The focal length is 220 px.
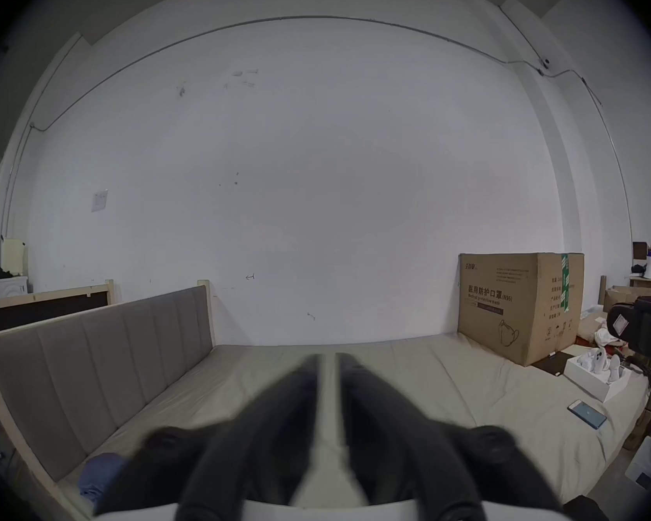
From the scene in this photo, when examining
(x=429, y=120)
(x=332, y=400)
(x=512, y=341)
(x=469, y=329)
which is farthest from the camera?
(x=429, y=120)

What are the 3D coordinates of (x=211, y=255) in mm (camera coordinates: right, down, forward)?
(-651, -31, 1163)

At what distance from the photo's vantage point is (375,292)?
47.19 inches

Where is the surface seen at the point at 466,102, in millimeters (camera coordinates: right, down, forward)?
(1095, -1243, 1214)

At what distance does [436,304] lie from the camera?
1216mm

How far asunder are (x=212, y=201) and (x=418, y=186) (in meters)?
1.21

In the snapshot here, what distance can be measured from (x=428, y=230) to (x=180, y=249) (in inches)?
58.49

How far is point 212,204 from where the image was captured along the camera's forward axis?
116.1 cm

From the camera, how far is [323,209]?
1184mm

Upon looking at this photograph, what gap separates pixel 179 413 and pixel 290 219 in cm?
102.5

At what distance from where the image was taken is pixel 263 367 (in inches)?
35.09

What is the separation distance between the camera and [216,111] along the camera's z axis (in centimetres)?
115.5

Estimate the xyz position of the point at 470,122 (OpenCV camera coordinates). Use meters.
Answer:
(1.081, -1.038, 1.213)

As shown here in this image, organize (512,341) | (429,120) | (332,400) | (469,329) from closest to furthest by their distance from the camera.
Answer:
(332,400) < (512,341) < (469,329) < (429,120)

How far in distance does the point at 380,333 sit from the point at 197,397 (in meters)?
0.98

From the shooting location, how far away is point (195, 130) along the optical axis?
3.773ft

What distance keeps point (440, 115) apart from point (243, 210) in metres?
1.46

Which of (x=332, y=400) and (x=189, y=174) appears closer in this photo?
(x=332, y=400)

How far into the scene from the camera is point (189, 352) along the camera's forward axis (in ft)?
2.74

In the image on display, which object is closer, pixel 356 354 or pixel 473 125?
pixel 356 354

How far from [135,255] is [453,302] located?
2106 millimetres

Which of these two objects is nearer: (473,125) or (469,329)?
(469,329)

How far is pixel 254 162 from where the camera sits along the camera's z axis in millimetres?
1168
